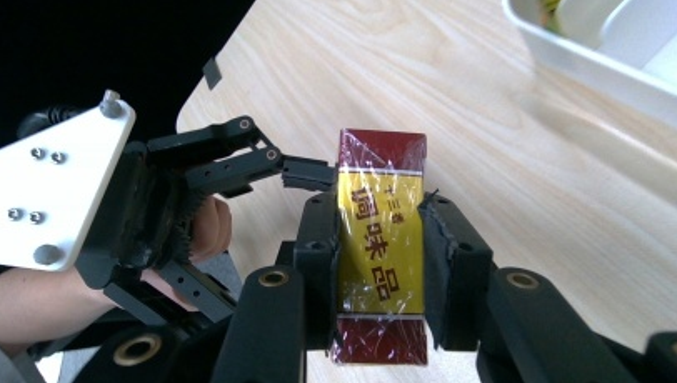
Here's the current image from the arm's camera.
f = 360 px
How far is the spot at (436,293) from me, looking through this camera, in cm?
Approximately 8.2 cm.
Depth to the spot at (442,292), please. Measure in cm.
Approximately 7.8 cm.
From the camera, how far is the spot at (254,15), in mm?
Approximately 421 mm.
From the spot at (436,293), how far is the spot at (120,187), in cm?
Approximately 15.0 cm.
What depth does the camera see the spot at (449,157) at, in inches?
Approximately 9.2 in.
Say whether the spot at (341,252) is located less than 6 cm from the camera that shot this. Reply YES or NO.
NO.
